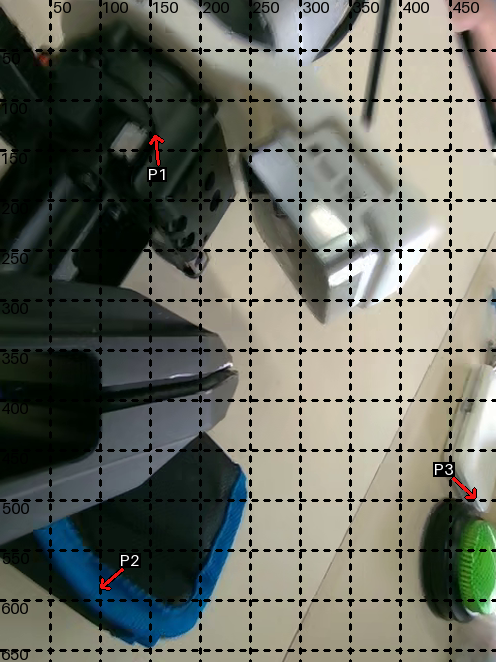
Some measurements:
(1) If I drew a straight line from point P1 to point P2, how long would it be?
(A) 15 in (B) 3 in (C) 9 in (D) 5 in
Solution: (D)
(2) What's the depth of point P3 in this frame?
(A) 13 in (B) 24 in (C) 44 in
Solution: (A)
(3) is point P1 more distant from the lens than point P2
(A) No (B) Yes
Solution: (A)
